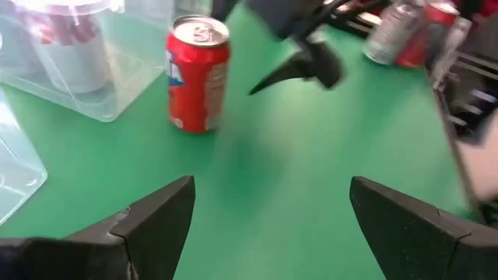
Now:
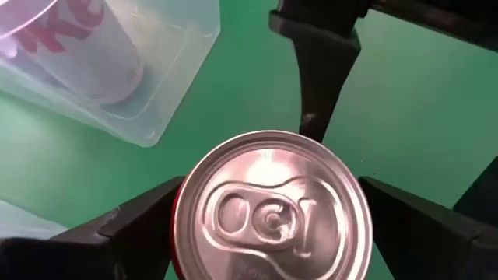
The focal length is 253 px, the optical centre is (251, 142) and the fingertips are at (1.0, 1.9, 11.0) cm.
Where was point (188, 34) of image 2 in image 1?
[144, 65]
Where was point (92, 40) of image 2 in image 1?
[88, 45]
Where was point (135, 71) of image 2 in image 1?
[103, 78]
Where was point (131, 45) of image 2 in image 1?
[105, 61]
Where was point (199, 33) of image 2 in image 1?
[152, 65]
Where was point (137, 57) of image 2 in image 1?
[107, 70]
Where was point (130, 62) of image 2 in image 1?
[104, 69]
